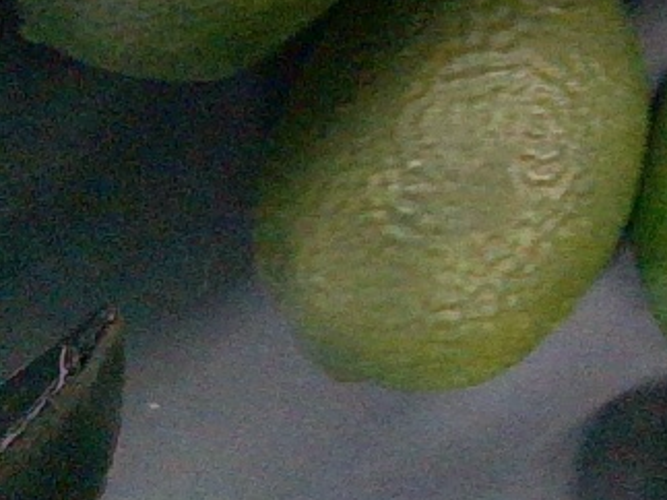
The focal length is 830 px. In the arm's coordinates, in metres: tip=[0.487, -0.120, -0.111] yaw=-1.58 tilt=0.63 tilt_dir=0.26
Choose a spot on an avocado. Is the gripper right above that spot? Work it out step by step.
Avocado: pixel (455, 158)
Where the gripper would land: (481, 312)
Gap right in the picture ~ -0.004 m
Gap up in the picture ~ 0.025 m
Picture right, in the arm's axes = (cos(yaw), sin(yaw)) = (cos(-1.58), sin(-1.58)) = (-0.009, -1.000)
Picture up, in the arm's axes = (-sin(yaw), cos(yaw)) = (1.000, -0.009)
Move = gap right * picture right + gap up * picture up = -0.004 * (-0.009, -1.000) + 0.025 * (1.000, -0.009) = (0.025, 0.004) m
Target = tip + move = (0.487, -0.120) + (0.025, 0.004) = (0.512, -0.116) m
Distance to move = sqrt(0.025**2 + 0.004**2) = 0.025 m
Lined up (within 0.02 m)? 0.025 >= 0.02, so no
